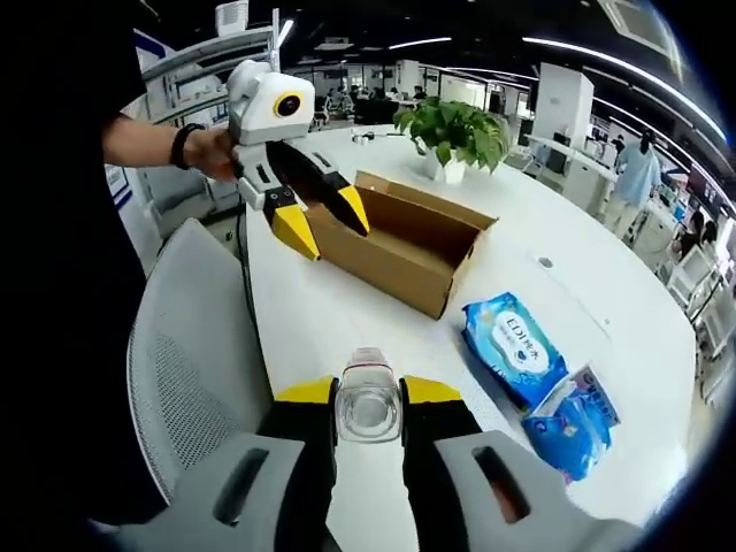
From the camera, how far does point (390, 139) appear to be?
4.067ft

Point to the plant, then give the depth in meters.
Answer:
(464, 128), 0.575 meters

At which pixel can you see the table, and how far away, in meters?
[345, 334], 0.347 meters

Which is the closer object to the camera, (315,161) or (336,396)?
(336,396)

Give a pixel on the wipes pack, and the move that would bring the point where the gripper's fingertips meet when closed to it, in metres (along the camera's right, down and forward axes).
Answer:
(514,350), offset (0.183, 0.049, 0.143)

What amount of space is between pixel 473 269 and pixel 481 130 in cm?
43.5

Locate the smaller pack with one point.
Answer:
(575,421)

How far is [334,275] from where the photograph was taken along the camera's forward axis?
0.437m

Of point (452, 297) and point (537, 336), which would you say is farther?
point (452, 297)

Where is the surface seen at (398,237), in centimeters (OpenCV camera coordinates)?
(6.3, -7.4, 51.4)

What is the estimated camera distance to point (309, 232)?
180mm

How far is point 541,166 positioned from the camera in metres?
3.121

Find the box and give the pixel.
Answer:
[405,255]

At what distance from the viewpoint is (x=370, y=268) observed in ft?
1.301

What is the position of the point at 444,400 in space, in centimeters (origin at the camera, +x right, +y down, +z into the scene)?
(2.9, 5.0, 8.1)

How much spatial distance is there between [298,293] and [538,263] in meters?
0.512

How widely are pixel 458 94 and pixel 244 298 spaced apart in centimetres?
639.9

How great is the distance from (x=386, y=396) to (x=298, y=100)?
0.749 ft

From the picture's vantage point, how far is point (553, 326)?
33.3cm

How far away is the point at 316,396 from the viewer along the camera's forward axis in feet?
0.286

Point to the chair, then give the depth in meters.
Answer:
(190, 385), 0.203 meters

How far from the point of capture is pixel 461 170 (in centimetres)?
73.9

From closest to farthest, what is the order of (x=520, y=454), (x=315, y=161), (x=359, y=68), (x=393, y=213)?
(x=520, y=454) < (x=315, y=161) < (x=393, y=213) < (x=359, y=68)
